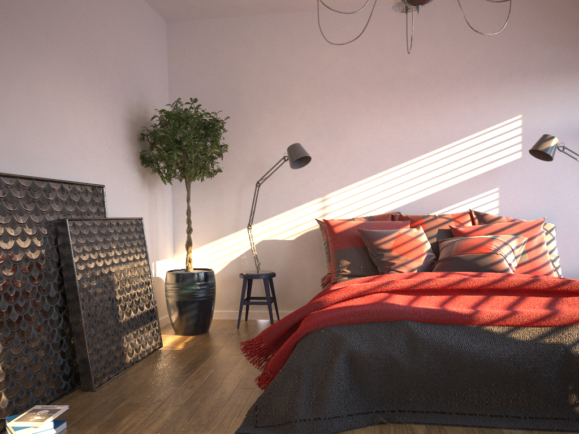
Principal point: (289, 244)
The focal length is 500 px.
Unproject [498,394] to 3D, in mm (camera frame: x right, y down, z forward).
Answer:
(983, 704, 2356)

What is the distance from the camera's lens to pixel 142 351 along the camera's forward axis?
3.60 m

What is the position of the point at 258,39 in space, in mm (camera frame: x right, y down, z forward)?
(-292, -1943, 4751)

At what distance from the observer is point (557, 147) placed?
3981 mm

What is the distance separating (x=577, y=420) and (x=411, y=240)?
1.90 m

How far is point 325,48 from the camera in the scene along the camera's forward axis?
15.3 feet

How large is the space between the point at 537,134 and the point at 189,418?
382cm

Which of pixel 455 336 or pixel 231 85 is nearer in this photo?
pixel 455 336

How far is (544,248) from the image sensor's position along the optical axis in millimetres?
3843

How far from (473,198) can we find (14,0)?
12.4ft

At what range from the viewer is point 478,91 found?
4506 millimetres

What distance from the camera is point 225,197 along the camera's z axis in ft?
16.0

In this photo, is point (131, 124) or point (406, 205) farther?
point (406, 205)

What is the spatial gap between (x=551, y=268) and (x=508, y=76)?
5.99ft

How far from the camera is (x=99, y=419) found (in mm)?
2508

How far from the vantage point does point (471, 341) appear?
2.41 meters

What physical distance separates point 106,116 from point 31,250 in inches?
55.5

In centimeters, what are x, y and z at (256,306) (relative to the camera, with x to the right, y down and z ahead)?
(-32, 60, 490)

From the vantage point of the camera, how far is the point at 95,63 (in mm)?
3540

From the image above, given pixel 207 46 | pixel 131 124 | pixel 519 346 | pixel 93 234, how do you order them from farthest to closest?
pixel 207 46 > pixel 131 124 > pixel 93 234 > pixel 519 346

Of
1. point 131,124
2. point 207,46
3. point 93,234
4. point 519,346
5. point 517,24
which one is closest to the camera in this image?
point 519,346

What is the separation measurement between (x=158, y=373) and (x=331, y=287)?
4.10 ft

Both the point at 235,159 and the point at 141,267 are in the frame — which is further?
the point at 235,159
